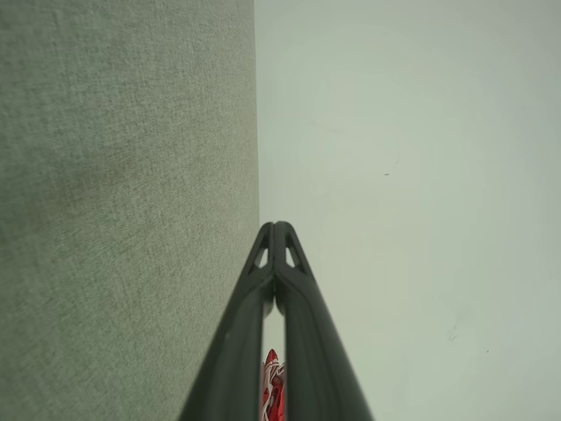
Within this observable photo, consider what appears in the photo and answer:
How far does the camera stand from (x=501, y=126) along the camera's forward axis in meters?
0.303

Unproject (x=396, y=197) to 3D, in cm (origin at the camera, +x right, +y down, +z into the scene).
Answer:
(13.6, -1.5, 33.9)

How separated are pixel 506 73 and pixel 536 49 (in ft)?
0.119

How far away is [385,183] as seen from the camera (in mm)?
341

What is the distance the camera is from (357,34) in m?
0.324

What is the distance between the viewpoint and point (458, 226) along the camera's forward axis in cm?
29.8

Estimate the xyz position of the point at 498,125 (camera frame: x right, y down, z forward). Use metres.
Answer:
(0.233, -0.091, 0.303)

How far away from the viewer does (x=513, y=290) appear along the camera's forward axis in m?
0.312

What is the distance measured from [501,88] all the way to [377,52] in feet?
0.446

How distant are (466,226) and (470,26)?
22.2 cm

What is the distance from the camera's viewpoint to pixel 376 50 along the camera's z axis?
317mm

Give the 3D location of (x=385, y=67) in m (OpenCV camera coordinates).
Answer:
(0.118, -0.161, 0.317)

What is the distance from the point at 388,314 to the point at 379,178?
181 millimetres

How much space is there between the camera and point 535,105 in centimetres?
29.6

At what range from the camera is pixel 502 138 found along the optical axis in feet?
0.998

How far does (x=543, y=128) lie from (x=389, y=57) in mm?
181

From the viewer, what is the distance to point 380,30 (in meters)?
0.321

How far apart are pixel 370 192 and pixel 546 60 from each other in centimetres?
22.7
